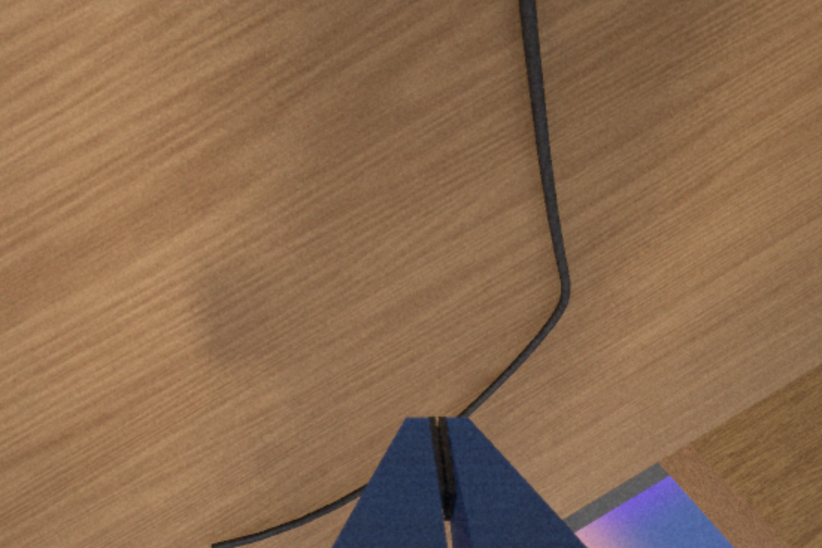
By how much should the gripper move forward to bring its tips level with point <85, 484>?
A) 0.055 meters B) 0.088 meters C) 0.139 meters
A
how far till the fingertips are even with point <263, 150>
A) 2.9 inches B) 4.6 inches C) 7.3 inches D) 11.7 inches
A
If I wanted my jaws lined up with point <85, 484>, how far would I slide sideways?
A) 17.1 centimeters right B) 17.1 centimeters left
B
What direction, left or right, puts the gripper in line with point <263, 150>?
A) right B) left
B
